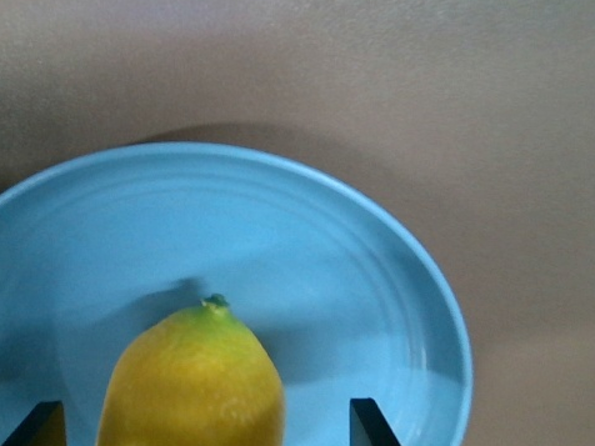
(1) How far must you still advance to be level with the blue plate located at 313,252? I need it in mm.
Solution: 6 millimetres.
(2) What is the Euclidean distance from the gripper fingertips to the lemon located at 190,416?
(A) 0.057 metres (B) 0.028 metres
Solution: B
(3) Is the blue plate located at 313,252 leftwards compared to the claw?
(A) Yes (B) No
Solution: B
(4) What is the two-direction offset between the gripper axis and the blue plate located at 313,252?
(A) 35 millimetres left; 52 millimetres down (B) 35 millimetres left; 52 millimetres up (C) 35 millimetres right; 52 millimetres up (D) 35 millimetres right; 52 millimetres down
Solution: C
